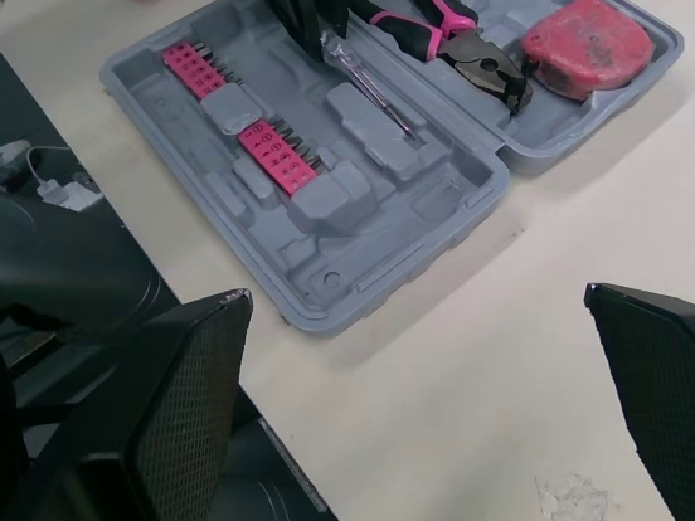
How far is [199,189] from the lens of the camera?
240mm

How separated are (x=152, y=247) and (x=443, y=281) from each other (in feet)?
0.47

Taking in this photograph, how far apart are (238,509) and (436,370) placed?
7.17 inches

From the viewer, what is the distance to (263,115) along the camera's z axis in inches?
10.18

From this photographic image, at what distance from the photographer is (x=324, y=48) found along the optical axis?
26.8 cm

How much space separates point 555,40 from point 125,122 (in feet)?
0.80

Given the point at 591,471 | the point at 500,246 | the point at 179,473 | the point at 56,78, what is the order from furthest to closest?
the point at 56,78
the point at 500,246
the point at 591,471
the point at 179,473

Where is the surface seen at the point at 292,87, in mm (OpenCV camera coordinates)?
(-30, -95, 274)

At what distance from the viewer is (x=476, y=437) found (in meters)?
0.19

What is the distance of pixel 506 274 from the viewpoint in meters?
0.22

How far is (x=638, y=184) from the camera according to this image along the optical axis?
0.24 m

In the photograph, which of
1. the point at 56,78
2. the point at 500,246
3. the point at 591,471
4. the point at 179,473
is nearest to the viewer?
the point at 179,473

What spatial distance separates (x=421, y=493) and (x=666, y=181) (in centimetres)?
19.1

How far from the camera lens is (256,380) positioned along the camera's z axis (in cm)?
21.1

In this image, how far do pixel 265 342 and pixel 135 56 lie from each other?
18.6 centimetres

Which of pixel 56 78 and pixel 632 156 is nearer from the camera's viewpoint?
pixel 632 156

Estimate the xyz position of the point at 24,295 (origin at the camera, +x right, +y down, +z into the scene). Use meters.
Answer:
(-0.207, 0.022, 0.324)

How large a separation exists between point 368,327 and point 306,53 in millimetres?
167

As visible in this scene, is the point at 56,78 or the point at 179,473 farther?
the point at 56,78

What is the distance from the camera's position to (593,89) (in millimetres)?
244

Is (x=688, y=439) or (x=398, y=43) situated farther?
(x=398, y=43)

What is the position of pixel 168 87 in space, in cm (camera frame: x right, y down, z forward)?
(-10.2, -9.8, 28.4)

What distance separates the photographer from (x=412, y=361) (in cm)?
20.8
